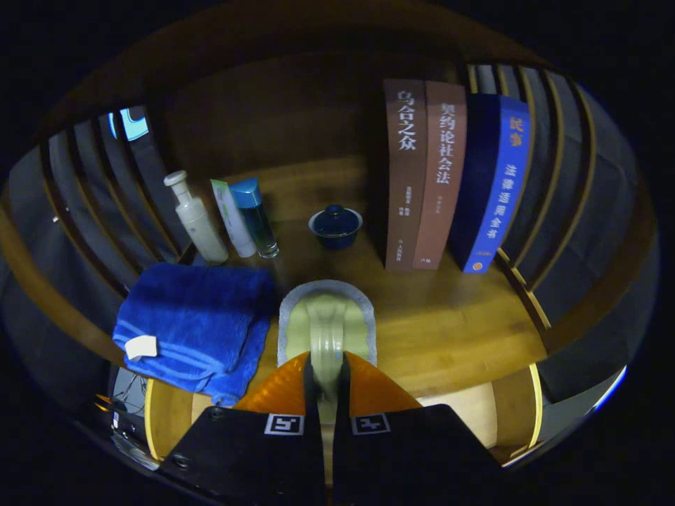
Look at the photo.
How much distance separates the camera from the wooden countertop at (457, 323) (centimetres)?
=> Roughly 22.5 cm.
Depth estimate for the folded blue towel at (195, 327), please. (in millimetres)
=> Roughly 182 mm.
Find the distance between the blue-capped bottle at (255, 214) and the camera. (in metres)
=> Roughly 0.285 m.
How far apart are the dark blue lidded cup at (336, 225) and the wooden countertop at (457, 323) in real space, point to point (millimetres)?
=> Roughly 213 mm.
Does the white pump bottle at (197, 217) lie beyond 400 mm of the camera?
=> No.
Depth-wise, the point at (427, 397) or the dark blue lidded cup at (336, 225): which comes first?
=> The point at (427, 397).
